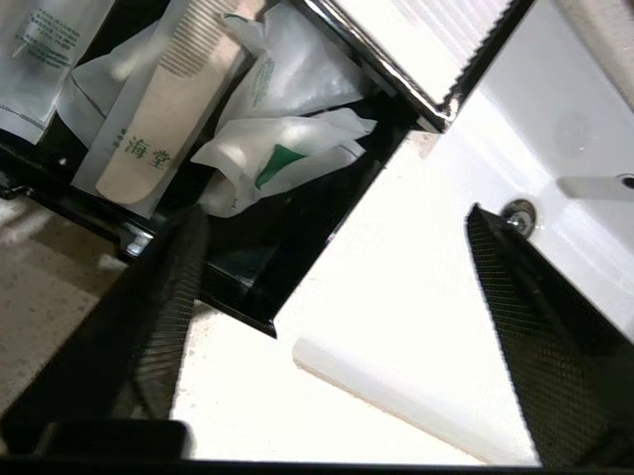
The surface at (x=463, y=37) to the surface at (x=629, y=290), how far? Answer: ~51.5 cm
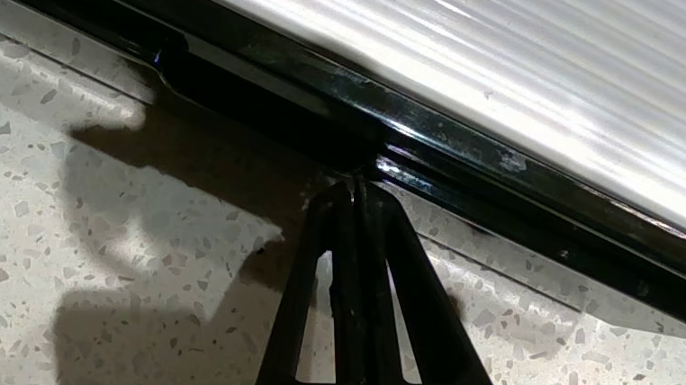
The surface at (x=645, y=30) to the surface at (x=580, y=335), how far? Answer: ~9.6 cm
